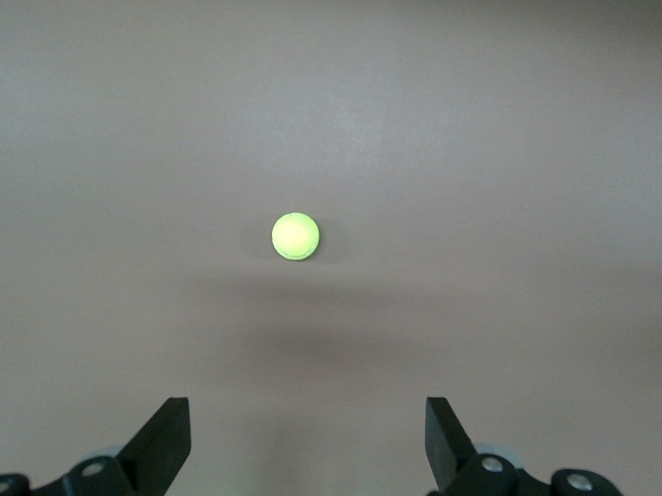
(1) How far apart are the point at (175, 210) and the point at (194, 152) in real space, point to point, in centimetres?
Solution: 9.0 centimeters
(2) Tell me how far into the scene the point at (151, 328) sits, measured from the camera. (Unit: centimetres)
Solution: 62.1 centimeters
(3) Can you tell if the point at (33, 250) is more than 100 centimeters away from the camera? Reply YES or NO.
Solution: NO
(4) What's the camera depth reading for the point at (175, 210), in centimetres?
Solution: 59.3 centimeters
